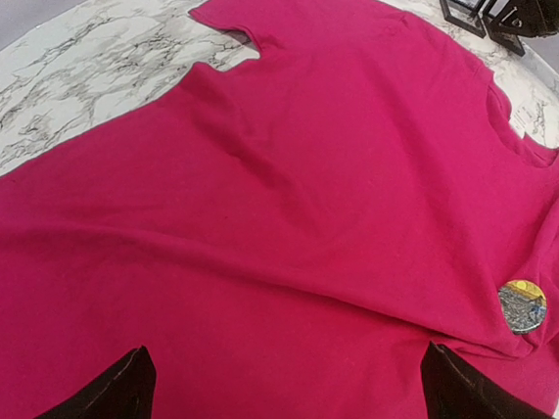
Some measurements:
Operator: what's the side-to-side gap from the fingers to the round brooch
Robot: Around 6.9 inches right.
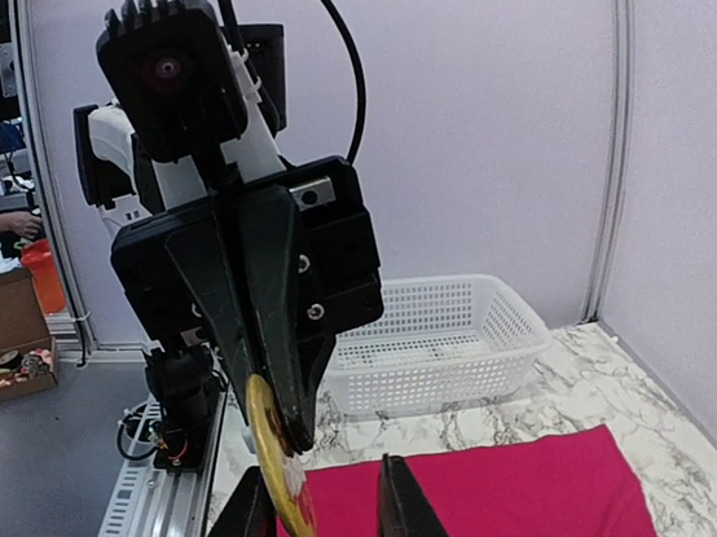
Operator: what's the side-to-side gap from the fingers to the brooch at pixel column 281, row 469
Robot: Around 0.3 inches left.
